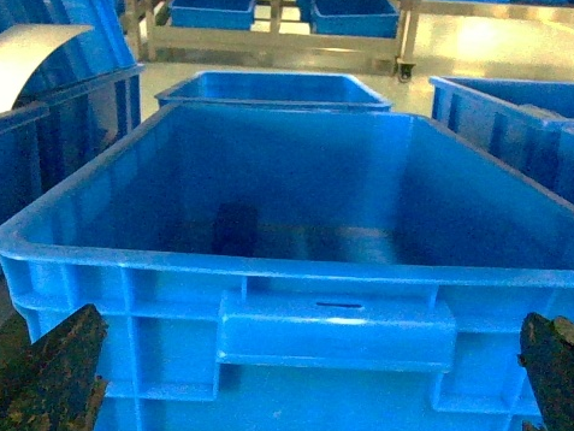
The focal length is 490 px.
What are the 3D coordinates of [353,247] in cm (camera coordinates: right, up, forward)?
(8.1, -3.9, 60.2)

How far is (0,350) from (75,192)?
0.610 ft

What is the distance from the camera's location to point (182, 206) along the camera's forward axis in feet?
2.054

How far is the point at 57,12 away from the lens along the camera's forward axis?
0.684 metres

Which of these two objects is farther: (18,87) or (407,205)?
(407,205)

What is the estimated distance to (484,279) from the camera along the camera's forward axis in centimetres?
21.0

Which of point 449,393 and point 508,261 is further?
point 508,261

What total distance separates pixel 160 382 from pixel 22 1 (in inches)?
22.86

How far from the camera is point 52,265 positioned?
0.210 m

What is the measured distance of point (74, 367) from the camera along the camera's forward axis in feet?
0.281

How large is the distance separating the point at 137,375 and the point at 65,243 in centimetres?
9.0

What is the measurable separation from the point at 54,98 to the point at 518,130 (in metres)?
0.610

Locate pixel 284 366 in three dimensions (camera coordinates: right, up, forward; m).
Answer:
(-0.001, -0.073, 0.233)

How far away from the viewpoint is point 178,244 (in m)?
0.578

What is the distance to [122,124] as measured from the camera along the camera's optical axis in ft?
2.990

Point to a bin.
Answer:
(323, 269)

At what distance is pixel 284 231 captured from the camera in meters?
0.633

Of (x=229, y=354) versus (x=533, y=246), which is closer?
(x=229, y=354)
